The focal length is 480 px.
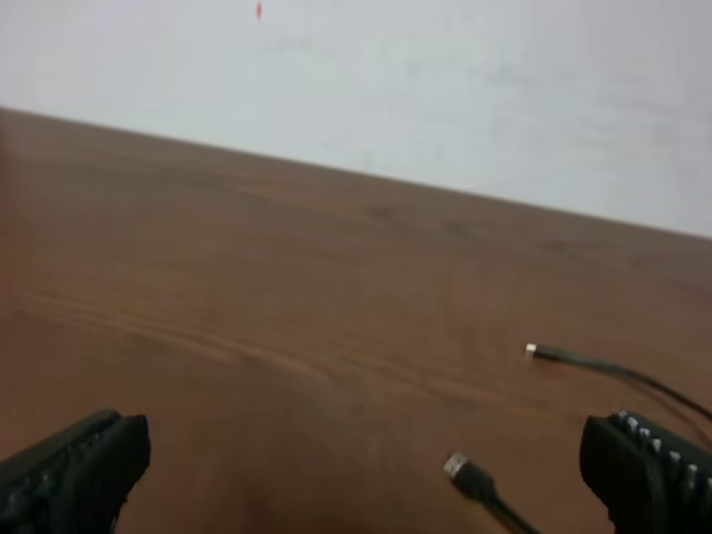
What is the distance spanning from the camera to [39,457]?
0.237 feet

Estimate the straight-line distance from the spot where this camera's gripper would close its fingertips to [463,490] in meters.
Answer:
0.200

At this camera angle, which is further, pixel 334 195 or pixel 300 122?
pixel 300 122

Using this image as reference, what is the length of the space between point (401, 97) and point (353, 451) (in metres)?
0.418

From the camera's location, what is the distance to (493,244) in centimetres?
50.4

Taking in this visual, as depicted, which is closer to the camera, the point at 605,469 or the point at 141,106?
the point at 605,469

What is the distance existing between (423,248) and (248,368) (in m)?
0.226

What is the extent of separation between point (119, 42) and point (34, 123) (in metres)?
0.153

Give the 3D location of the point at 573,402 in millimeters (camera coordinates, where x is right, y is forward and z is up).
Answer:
(151, 329, -94)

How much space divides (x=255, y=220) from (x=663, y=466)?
0.442 metres

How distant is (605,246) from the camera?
20.95 inches

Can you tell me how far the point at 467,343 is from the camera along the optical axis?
36.7cm

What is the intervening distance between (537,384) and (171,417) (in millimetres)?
244

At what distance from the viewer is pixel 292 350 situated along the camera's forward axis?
0.338 meters

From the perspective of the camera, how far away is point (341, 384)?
31.7 centimetres

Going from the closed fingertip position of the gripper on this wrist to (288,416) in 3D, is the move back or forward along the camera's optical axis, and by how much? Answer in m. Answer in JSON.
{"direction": "forward", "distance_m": 0.196}

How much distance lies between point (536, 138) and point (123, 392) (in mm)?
498

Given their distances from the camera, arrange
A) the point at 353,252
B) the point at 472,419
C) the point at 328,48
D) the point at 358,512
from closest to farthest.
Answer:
the point at 358,512 → the point at 472,419 → the point at 353,252 → the point at 328,48

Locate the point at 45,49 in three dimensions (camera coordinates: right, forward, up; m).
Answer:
(-0.378, 0.591, 0.265)

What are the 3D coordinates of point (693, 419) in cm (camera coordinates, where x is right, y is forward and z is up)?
(23.8, 33.0, -10.7)

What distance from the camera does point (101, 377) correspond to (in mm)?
298

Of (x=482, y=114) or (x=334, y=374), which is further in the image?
(x=482, y=114)

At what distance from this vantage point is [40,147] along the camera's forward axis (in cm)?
55.4

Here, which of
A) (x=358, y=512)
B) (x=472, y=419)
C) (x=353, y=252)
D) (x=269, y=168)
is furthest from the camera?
(x=269, y=168)

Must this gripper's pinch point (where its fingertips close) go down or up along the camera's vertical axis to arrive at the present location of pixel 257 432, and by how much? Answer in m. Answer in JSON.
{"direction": "down", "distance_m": 0.062}

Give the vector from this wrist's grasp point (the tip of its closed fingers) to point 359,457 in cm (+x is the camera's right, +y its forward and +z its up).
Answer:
(0.1, 17.9, -7.5)

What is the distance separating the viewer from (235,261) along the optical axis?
16.46 inches
